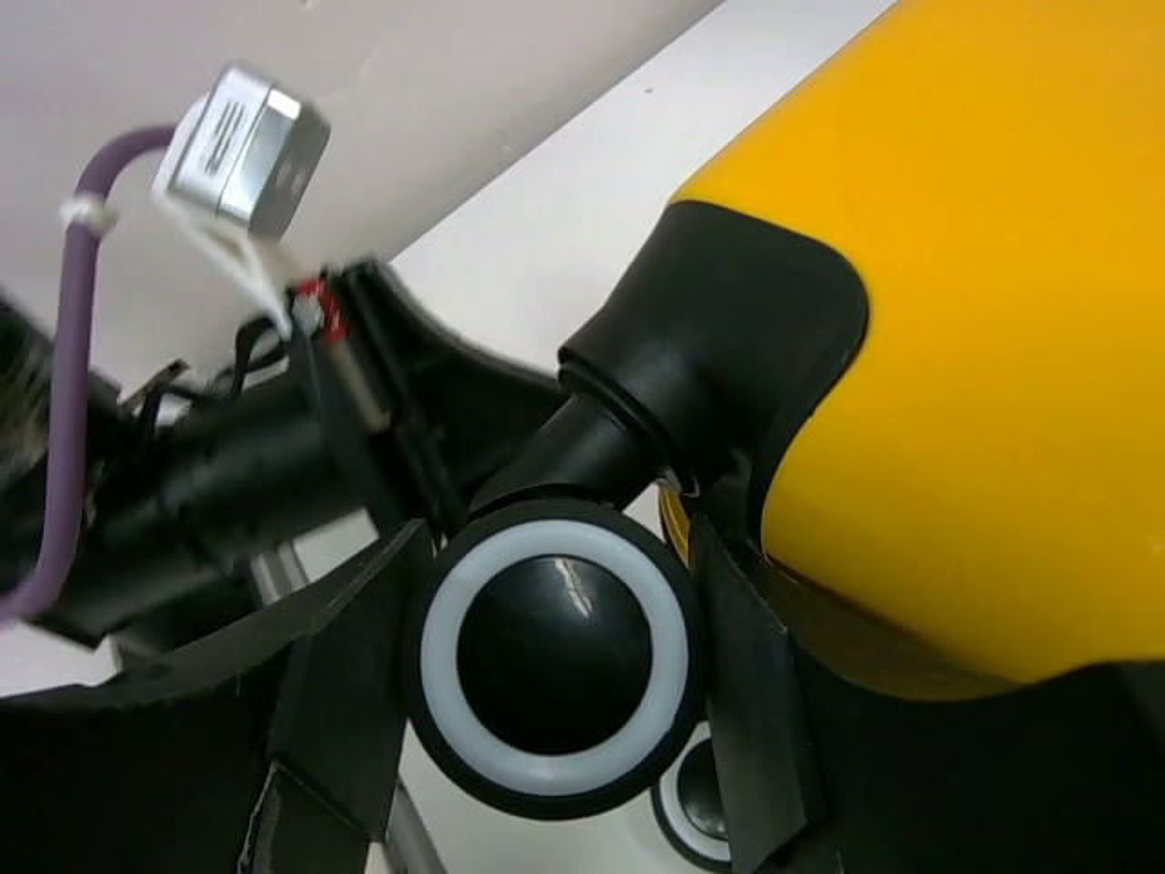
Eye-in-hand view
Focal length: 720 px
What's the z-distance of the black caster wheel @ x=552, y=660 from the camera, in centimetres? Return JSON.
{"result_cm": 11.7}

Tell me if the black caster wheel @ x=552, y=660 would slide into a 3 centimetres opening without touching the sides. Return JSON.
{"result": false}

